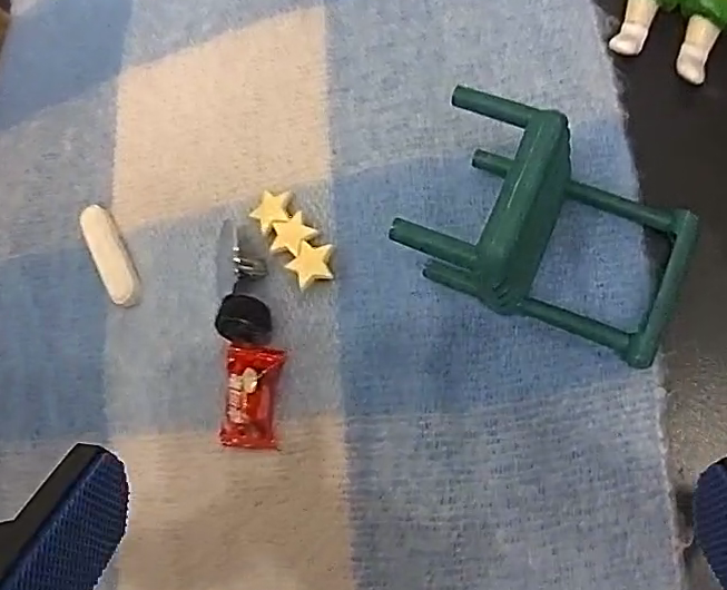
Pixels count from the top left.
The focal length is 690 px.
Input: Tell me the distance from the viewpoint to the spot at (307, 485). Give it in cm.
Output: Maybe 28.3 cm.
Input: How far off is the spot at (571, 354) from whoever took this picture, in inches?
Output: About 10.1 in.
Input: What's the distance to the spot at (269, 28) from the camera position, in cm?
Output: Approximately 33.9 cm.
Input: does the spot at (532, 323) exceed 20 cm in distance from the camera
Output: Yep.
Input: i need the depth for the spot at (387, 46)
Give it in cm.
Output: About 31.1 cm.
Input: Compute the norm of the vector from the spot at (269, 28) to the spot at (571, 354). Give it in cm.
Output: Just about 22.4 cm.
